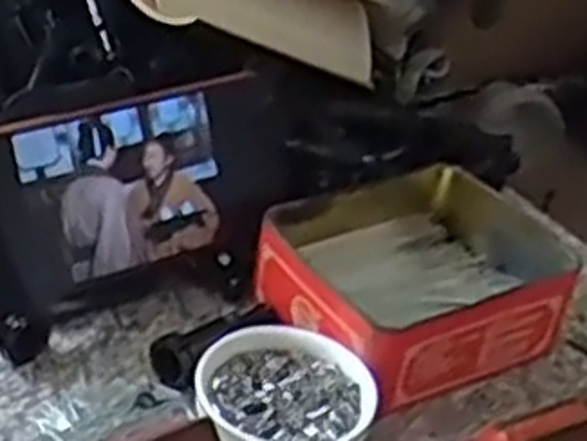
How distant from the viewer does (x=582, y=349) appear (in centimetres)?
56.0

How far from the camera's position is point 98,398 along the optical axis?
48.0 centimetres

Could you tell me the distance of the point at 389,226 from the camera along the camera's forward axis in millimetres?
614

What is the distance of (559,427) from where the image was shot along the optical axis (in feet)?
1.557

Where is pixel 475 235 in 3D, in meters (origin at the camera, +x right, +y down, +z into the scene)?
(0.093, 0.008, 0.593)

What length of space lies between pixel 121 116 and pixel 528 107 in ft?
1.103

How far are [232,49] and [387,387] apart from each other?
0.700 ft

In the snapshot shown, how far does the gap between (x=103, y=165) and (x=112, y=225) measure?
0.091 ft

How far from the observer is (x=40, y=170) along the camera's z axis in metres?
0.489

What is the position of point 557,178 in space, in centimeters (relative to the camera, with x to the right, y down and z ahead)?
(16.8, -2.7, 75.0)

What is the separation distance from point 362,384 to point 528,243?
0.136 meters

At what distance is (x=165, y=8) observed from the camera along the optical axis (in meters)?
0.592

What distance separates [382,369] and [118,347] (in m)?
0.122

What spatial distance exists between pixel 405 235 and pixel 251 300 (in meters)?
0.108

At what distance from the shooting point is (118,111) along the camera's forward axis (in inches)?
20.03

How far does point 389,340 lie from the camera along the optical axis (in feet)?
1.568

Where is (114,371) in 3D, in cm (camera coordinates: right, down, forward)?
(-8.0, 6.7, 49.6)

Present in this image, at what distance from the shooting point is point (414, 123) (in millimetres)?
691
